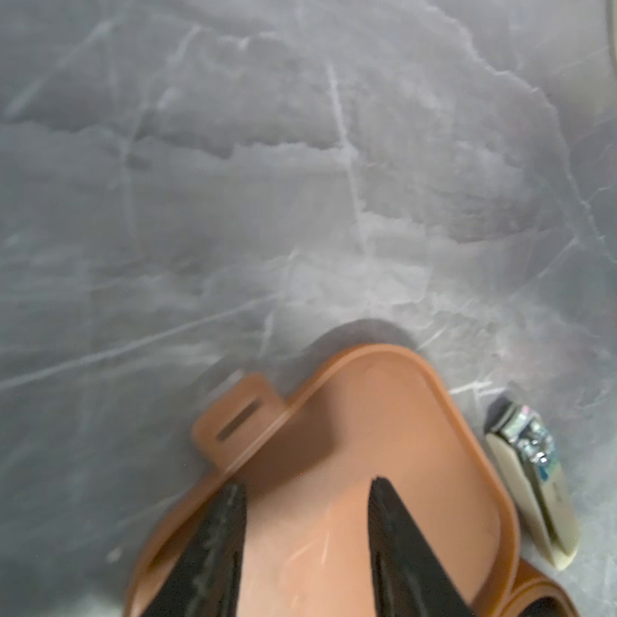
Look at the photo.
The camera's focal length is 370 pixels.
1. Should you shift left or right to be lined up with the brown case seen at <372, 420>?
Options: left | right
right
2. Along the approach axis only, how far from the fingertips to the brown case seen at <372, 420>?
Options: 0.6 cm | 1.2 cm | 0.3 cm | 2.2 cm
2.2 cm
